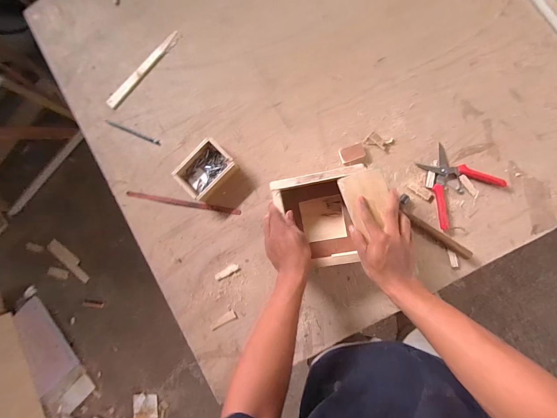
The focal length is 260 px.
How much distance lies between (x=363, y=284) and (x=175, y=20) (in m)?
0.839

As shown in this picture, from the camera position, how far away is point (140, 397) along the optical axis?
142.4 cm

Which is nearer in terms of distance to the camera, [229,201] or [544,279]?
[229,201]

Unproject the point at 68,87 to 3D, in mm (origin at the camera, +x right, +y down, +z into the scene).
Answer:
(-559, -324, 683)

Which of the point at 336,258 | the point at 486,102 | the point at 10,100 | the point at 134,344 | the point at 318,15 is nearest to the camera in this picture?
the point at 336,258

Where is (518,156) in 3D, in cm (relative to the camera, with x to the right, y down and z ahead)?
(51.6, -11.4, 58.7)

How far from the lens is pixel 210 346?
629 mm

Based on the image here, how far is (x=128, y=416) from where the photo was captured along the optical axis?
1.443m

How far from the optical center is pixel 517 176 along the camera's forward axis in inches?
22.91

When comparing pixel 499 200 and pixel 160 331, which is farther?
pixel 160 331

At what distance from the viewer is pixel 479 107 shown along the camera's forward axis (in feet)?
1.974

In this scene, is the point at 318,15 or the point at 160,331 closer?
the point at 318,15

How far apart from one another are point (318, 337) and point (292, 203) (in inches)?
12.30

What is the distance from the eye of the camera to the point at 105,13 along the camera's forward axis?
69.4cm

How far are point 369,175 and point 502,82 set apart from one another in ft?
1.270

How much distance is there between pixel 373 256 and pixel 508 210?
0.344 metres

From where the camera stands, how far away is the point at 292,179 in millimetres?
568

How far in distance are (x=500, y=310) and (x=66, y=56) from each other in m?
1.879

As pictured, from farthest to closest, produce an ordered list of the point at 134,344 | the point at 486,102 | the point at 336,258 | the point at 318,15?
the point at 134,344, the point at 318,15, the point at 486,102, the point at 336,258

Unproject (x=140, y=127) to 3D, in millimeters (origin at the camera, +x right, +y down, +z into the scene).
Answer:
(-358, -211, 674)

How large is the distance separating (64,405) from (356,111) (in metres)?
2.120

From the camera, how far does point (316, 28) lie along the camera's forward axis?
66.0 cm

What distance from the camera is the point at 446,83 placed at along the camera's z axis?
0.619m
